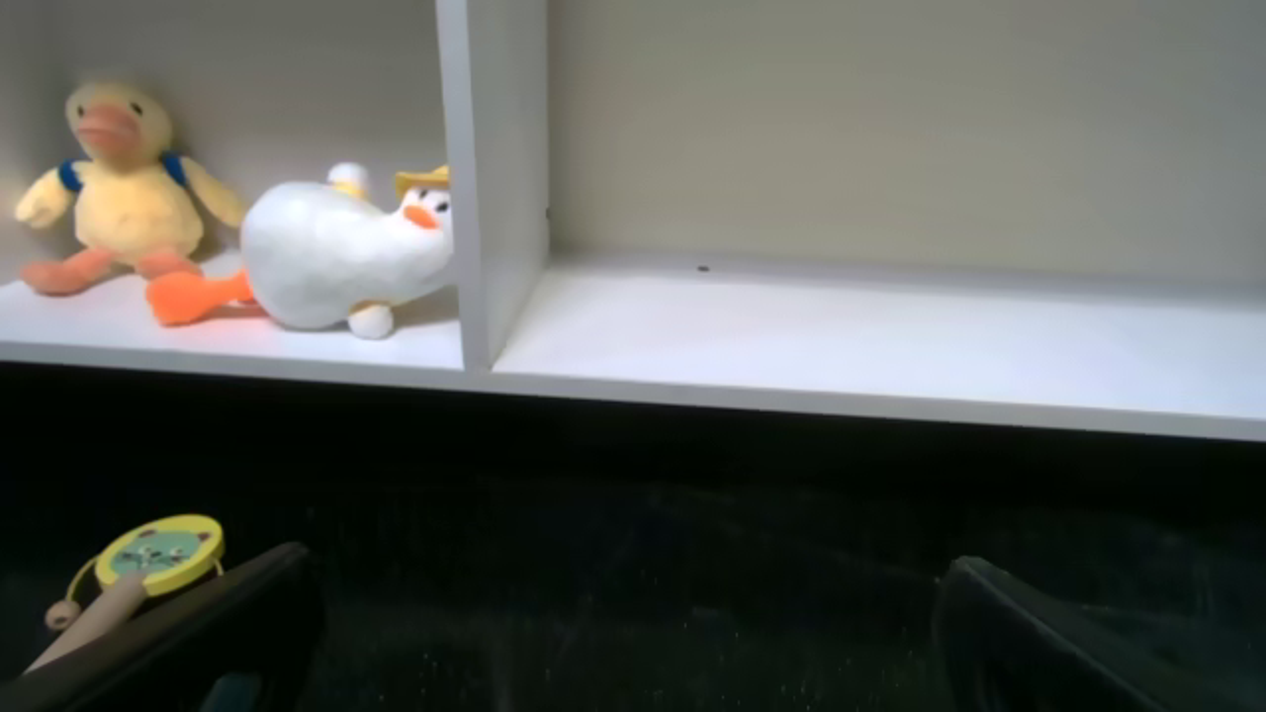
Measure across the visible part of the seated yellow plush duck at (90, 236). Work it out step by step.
Real size ≈ 11.5 cm
Opposite edges: (43, 293), (169, 143)
Apparent size = sqrt((169 - 43)^2 + (293 - 143)^2) = 196 px
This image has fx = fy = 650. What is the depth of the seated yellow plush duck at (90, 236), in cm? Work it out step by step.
Distance from the camera = focal length * real size / apparent size = 650 * 11.5 / 196 = 38.1 cm
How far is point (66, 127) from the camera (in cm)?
41.8
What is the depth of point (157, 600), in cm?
27.8
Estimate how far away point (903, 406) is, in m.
0.306
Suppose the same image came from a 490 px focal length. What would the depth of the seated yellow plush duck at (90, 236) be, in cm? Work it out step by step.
Distance from the camera = focal length * real size / apparent size = 490 * 11.5 / 196 = 28.8 cm
